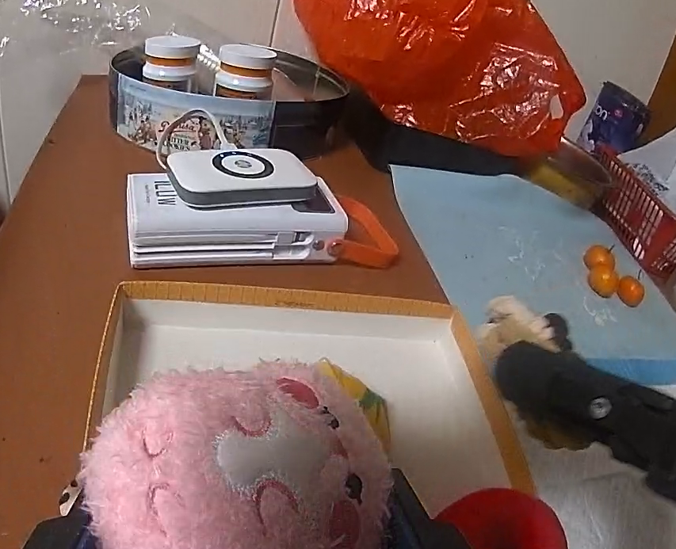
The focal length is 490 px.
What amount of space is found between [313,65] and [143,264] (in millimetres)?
388

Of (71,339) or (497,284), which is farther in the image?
(497,284)

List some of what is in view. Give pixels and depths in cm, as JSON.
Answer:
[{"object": "orange plastic bag", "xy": [442, 41], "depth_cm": 45.8}, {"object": "fluffy pink plush toy", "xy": [228, 477], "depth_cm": 7.8}, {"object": "red basket", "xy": [648, 215], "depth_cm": 58.5}, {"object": "red yarn ball", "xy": [513, 524], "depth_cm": 18.0}]

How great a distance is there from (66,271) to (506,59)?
49.8cm

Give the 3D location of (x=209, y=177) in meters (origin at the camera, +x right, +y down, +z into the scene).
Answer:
(-0.081, -0.065, 0.307)

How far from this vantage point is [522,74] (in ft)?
1.653

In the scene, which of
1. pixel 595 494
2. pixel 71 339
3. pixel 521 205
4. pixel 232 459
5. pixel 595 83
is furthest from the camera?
pixel 595 83

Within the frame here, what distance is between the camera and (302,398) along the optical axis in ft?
0.338

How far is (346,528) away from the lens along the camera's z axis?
0.087 meters

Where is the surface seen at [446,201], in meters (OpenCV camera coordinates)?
(0.115, -0.078, 0.503)

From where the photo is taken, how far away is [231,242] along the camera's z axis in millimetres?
317

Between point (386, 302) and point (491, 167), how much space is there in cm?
31.9

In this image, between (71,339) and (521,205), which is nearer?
(71,339)

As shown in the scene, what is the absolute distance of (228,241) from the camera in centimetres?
31.5

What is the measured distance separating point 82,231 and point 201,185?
100 mm

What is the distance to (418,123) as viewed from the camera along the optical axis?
0.536m

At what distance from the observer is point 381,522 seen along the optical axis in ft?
0.309

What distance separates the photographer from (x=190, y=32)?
500 mm
